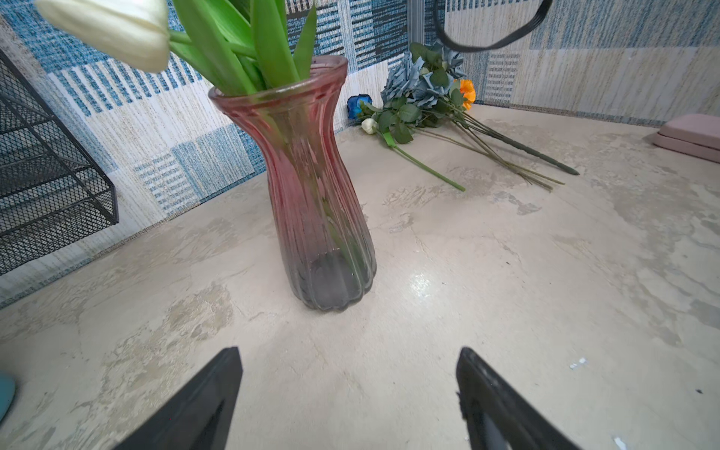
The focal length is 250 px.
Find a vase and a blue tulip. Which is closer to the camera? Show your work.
Vase: at (283, 116), depth ~ 15.6 cm
Blue tulip: at (353, 102), depth ~ 66.1 cm
Comparison: 15.6 < 66.1
Closer: vase
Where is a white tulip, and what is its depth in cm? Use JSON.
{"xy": [123, 27], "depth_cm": 9.4}
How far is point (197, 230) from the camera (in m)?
0.445
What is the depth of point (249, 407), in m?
0.225
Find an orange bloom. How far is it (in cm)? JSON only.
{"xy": [466, 85], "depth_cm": 58.5}
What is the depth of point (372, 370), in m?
0.229
